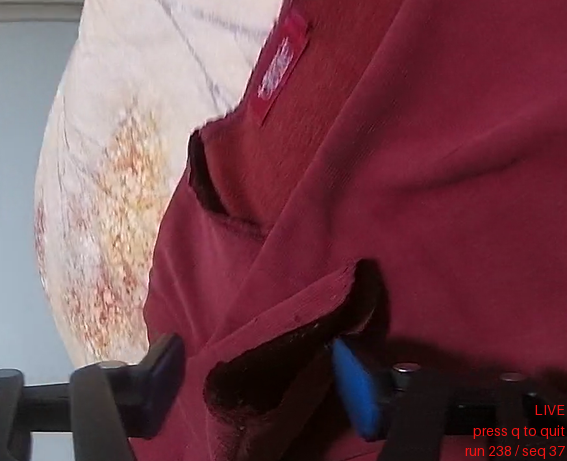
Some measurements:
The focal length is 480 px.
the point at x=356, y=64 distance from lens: 6.8 inches
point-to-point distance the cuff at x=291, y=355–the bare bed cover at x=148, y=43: 9.7 inches
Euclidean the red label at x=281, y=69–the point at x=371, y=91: 2.1 inches
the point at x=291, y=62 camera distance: 7.7 inches
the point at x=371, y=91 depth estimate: 6.4 inches
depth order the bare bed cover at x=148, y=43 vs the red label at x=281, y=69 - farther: The bare bed cover
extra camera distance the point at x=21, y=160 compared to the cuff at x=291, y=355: 58.3 inches
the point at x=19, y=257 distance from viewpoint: 56.0 inches
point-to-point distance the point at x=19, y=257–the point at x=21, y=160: 16.8 inches
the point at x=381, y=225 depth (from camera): 6.9 inches
